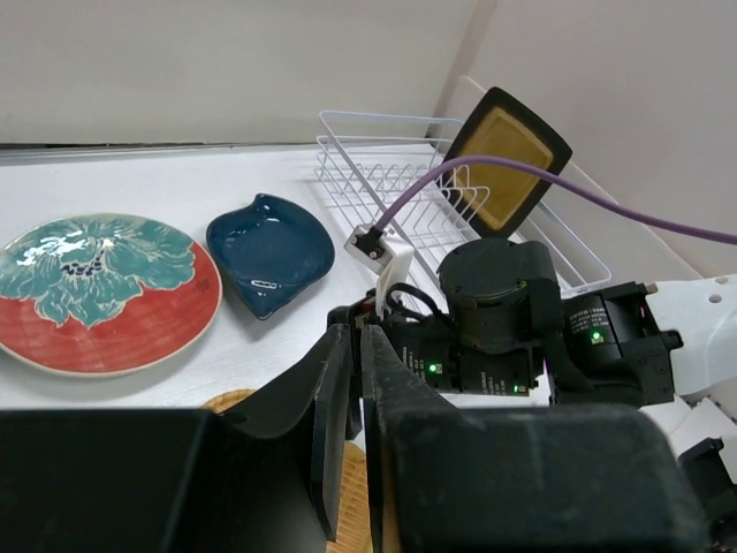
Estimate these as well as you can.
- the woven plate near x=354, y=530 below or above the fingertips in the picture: below
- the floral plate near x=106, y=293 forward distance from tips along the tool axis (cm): 20.3
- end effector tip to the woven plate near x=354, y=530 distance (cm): 31.6
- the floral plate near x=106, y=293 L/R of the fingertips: left
